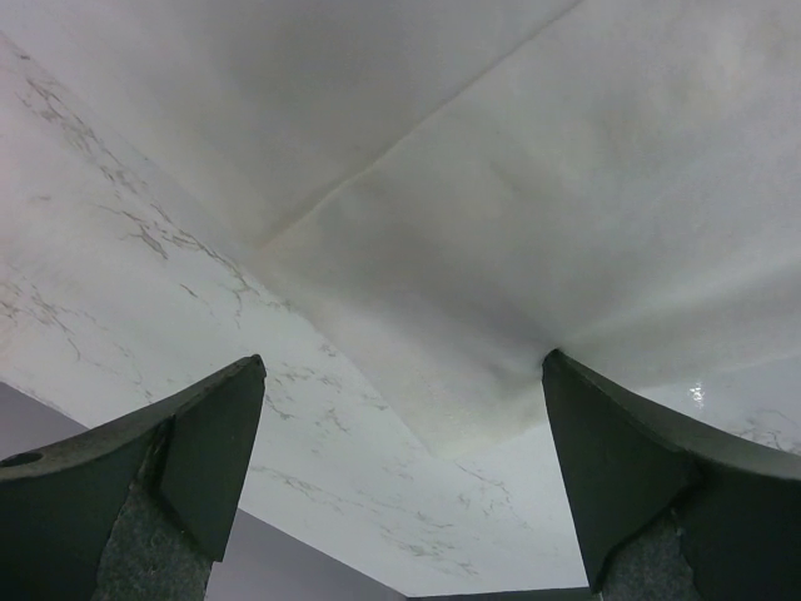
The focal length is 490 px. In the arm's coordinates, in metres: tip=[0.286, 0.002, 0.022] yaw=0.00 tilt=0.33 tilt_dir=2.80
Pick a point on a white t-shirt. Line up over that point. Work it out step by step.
White t-shirt: pixel (501, 251)
Going straight down, the gripper lands at: (415, 332)
Error right in the image ≈ 0.023 m
Error up in the image ≈ 0.039 m
Image right, in the arm's axes = (cos(yaw), sin(yaw)) = (cos(0.00), sin(0.00)) = (1.000, 0.000)
Image up, in the arm's axes = (-sin(yaw), cos(yaw)) = (0.000, 1.000)
Move = error right * image right + error up * image up = 0.023 * (1.000, 0.000) + 0.039 * (0.000, 1.000) = (0.023, 0.039) m
New position = tip + move = (0.286, 0.002) + (0.023, 0.039) = (0.309, 0.041) m
Length of the move = sqrt(0.023^2 + 0.039^2) = 0.045 m
Lined up before moving (within 0.02 m)? 0.045 >= 0.02, so no
